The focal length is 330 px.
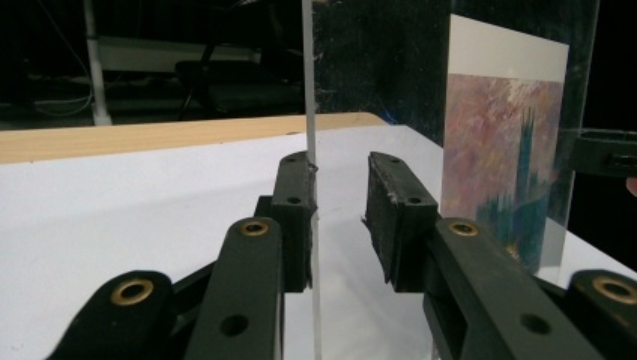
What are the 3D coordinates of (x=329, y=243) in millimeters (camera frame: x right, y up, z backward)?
(3, -20, -101)

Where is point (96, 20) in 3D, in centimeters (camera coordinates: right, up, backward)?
(-93.5, 67.6, -136.2)

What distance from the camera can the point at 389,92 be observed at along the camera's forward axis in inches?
4.29

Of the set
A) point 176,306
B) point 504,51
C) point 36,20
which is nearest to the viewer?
point 176,306

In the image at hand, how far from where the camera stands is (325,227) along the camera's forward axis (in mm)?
100

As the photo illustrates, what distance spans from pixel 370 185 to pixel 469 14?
92 mm

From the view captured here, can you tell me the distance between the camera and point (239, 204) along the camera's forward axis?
1.159ft

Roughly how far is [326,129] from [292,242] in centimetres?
3.5

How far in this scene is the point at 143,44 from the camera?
58.17 inches

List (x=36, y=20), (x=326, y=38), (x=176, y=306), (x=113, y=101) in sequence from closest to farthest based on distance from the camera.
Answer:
(x=176, y=306) < (x=326, y=38) < (x=36, y=20) < (x=113, y=101)

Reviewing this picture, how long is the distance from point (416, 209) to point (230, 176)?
1.105 feet

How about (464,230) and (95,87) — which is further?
(95,87)

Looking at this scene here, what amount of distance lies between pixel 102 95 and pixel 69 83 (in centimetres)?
25.2

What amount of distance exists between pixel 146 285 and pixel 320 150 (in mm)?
57

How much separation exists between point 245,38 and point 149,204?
48.91 inches

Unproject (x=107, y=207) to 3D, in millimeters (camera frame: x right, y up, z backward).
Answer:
(-198, -26, -303)

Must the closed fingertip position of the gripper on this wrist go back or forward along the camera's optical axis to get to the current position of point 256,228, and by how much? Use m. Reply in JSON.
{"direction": "back", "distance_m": 0.037}

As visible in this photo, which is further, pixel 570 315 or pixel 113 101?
pixel 113 101

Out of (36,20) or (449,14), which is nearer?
(449,14)

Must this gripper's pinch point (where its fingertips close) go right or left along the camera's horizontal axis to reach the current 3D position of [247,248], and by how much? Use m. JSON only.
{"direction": "left", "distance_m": 0.024}

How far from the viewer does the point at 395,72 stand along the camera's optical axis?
109 millimetres

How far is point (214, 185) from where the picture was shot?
36.8 cm

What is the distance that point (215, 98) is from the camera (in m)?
1.096

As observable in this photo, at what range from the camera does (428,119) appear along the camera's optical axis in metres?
0.128

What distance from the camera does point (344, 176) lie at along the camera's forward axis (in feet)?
0.333

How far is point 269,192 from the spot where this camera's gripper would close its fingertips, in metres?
0.281

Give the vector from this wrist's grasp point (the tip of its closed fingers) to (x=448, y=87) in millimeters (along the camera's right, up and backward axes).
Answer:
(43, 40, -22)
